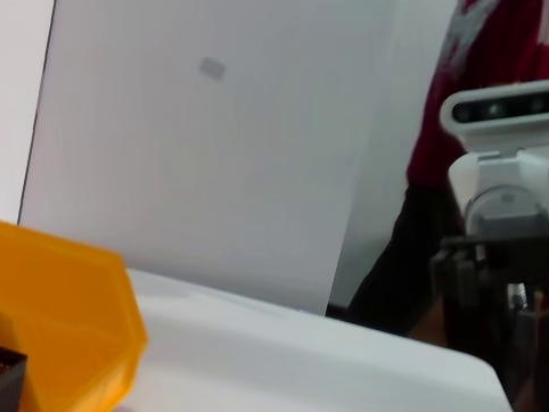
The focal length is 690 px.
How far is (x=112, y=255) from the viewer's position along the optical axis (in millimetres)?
515

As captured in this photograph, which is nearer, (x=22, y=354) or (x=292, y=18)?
(x=22, y=354)

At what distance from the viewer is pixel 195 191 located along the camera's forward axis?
0.840 metres

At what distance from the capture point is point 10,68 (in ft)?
2.445

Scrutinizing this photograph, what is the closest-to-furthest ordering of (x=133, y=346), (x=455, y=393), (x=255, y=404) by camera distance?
(x=133, y=346) → (x=255, y=404) → (x=455, y=393)

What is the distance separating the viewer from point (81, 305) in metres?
0.517

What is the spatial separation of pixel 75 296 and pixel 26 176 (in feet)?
1.242

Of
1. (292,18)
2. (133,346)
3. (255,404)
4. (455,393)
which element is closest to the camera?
(133,346)

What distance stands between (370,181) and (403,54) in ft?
1.554

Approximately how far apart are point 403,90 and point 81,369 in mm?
2109

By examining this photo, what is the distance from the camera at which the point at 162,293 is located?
778 mm

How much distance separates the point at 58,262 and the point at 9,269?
0.126ft

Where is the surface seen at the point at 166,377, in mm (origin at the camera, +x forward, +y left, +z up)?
(601, 92, -146)

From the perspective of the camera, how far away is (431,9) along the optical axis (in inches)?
94.07

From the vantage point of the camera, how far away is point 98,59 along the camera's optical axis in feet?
2.668

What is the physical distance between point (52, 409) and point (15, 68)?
18.39 inches

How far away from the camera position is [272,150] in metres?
0.826

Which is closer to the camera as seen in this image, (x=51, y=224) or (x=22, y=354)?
(x=22, y=354)

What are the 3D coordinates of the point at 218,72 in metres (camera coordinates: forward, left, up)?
(0.810, 0.066, 0.157)

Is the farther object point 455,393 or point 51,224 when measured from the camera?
point 51,224

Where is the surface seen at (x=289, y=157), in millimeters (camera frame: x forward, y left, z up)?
(826, -18, 58)

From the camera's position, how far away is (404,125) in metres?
2.490

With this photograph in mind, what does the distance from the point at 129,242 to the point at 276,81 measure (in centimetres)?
26.7
